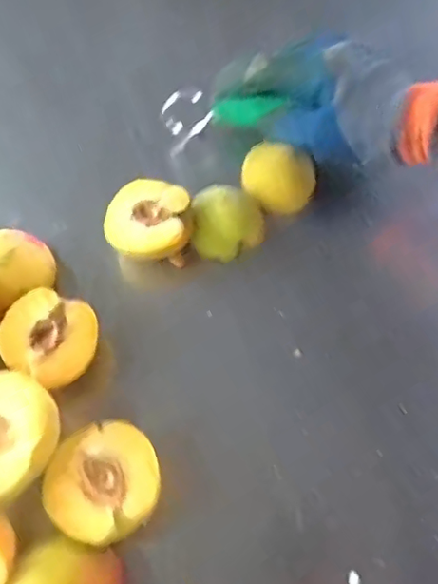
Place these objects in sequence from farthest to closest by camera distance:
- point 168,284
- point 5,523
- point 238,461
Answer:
point 168,284
point 238,461
point 5,523

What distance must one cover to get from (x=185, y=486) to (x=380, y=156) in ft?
0.780

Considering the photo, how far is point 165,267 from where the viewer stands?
0.391m

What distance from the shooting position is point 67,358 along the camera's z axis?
0.342 metres

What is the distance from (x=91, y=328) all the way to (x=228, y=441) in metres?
0.109

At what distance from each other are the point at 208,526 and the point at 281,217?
8.19 inches

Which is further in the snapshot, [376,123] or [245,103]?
[245,103]

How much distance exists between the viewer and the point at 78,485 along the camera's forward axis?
0.301 m

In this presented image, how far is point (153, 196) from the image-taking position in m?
0.385

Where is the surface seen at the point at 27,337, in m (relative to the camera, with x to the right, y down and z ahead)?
(-0.114, 0.027, 0.341)

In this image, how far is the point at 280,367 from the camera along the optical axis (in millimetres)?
361

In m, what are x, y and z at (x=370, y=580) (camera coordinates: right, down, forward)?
(0.082, 0.156, 0.305)

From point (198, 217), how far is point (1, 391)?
0.551 ft

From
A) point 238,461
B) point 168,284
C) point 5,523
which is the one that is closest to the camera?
point 5,523

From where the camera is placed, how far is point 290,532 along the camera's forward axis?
319 mm

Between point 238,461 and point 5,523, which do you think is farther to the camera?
point 238,461

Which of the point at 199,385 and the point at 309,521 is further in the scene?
the point at 199,385

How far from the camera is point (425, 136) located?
0.346 metres

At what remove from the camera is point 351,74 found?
35.9 cm

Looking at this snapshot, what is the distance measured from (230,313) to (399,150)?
15.0cm

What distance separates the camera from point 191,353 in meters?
0.371

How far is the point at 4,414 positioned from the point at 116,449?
6.3 cm

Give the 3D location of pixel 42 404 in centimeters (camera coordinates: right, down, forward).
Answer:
(-9.8, 6.2, 31.5)
